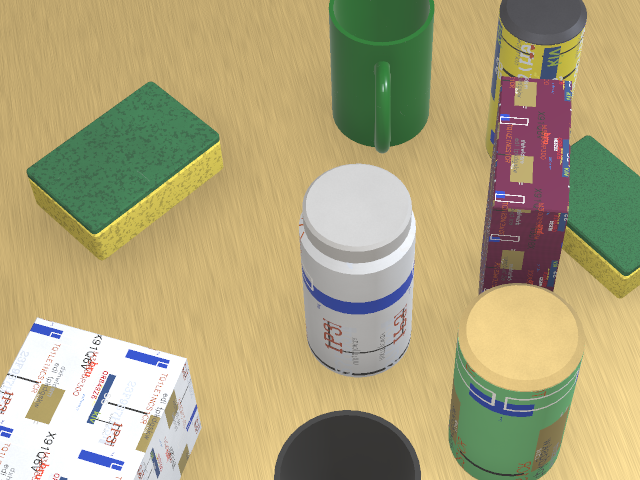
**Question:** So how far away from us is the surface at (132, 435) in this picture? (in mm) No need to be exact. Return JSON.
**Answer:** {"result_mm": 734}

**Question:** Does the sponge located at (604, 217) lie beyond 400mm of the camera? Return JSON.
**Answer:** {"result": true}

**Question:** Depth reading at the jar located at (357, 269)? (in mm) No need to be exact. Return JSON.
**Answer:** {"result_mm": 747}

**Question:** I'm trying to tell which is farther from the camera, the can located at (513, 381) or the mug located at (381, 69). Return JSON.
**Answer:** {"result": "mug"}

